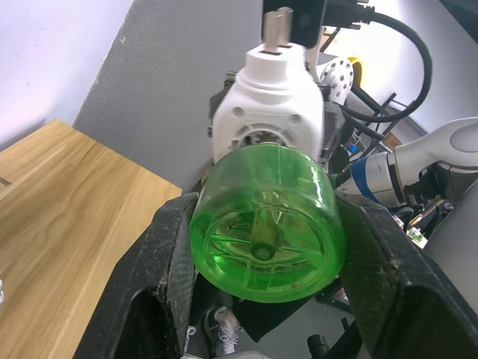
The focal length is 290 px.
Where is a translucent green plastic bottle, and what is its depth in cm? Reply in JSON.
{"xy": [267, 239], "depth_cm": 8.3}
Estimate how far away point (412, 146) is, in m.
0.31
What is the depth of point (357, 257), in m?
0.08
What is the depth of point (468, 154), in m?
0.26
